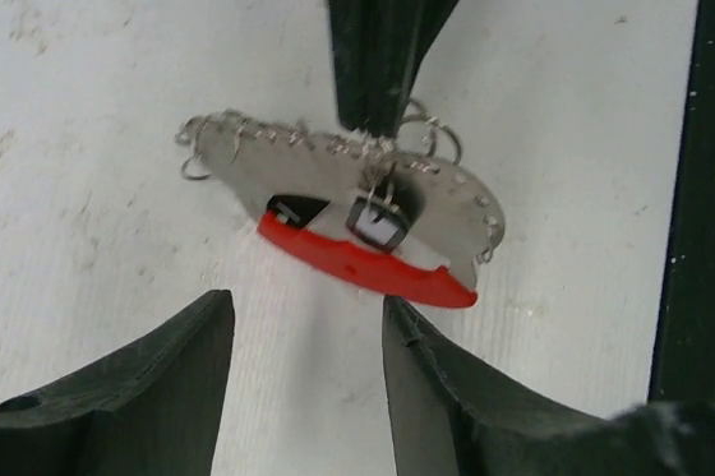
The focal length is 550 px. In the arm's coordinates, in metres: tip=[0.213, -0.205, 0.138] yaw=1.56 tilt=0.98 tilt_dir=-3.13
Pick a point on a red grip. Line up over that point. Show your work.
Red grip: pixel (367, 267)
Going straight down, the gripper lands at: (324, 299)
Error right in the picture ≈ 0.020 m
Error up in the picture ≈ 0.013 m
Picture right, in the arm's axes = (cos(yaw), sin(yaw)) = (cos(1.56), sin(1.56)) = (0.011, 1.000)
Picture up, in the arm's axes = (-sin(yaw), cos(yaw)) = (-1.000, 0.011)
Move = error right × picture right + error up × picture up = 0.020 × (0.011, 1.000) + 0.013 × (-1.000, 0.011) = (-0.013, 0.020) m
New position = tip + move = (0.213, -0.205) + (-0.013, 0.020) = (0.200, -0.185) m
Distance to move = √((-0.013)² + 0.020²) = 0.024 m
Already lined up (within 0.02 m)? 0.024 ≥ 0.02, so no
